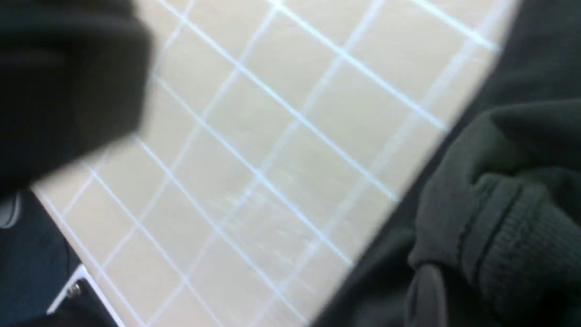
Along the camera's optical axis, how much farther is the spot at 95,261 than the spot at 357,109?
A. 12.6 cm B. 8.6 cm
B. 8.6 cm
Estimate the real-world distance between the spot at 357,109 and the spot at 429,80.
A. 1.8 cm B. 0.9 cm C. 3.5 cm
C. 3.5 cm
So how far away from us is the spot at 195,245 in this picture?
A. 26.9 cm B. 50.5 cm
A. 26.9 cm
